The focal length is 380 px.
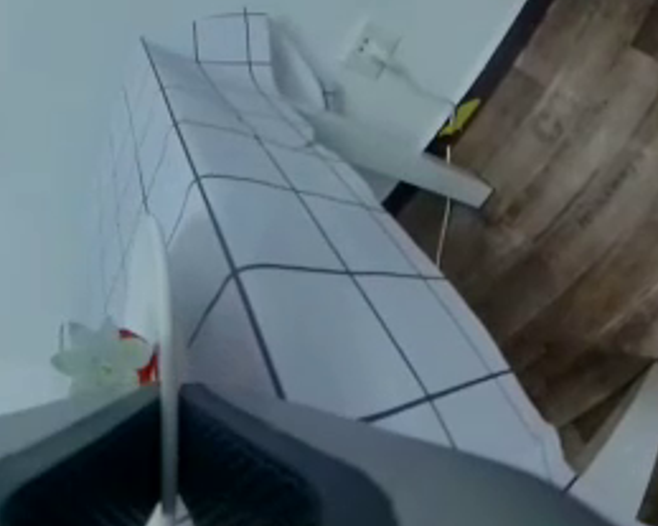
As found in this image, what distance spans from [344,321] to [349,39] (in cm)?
56.4

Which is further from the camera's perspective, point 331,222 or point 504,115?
point 504,115

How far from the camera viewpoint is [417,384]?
167 mm

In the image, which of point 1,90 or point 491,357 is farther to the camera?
point 1,90

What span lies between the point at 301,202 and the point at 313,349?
4.15 inches

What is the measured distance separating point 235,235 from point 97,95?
45.6 centimetres

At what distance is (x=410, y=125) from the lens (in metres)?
0.805

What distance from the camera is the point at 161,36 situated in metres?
0.430

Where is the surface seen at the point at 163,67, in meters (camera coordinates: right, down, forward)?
(-0.148, -0.187, 0.310)

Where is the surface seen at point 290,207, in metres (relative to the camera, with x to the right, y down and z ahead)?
(-0.020, -0.031, 0.216)

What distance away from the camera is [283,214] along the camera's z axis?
0.204 meters

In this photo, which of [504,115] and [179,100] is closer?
[179,100]

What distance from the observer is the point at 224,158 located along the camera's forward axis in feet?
0.716

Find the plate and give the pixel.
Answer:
[163,354]

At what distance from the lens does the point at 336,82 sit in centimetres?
63.7

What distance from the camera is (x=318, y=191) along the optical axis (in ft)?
0.835

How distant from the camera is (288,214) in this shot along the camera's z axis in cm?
20.7

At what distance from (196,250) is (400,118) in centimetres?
69.4
